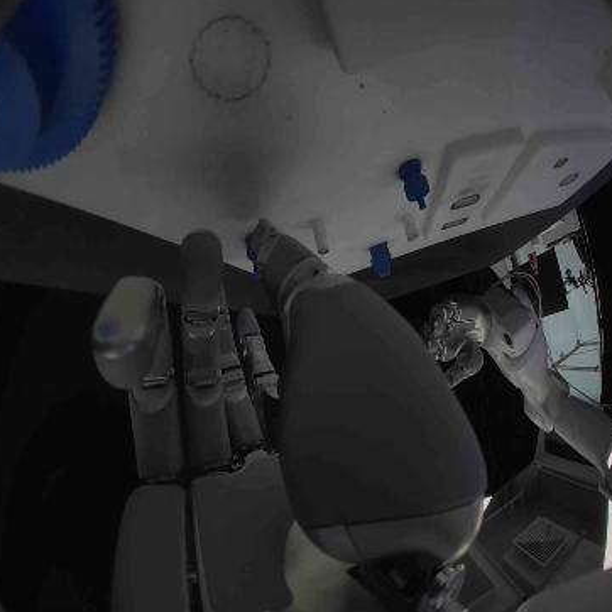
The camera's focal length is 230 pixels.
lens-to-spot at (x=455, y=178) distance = 12 cm
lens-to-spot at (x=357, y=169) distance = 11 cm
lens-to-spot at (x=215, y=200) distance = 10 cm
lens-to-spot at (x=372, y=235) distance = 20 cm
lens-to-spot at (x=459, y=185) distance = 12 cm
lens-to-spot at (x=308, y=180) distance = 11 cm
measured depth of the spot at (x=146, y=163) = 7 cm
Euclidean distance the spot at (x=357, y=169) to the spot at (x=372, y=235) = 9 cm
